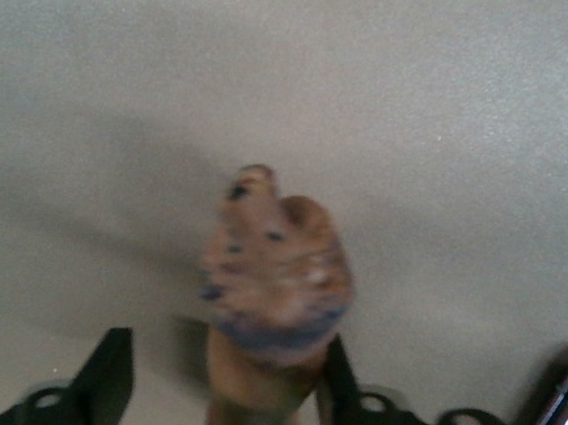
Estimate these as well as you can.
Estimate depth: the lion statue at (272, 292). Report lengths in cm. 9 centimetres
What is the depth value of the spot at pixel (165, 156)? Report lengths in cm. 16 centimetres
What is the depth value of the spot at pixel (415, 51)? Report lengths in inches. 6 inches
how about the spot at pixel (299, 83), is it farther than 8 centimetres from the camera Yes
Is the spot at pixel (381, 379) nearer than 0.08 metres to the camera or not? No
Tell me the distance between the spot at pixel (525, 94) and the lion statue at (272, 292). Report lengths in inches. 4 inches
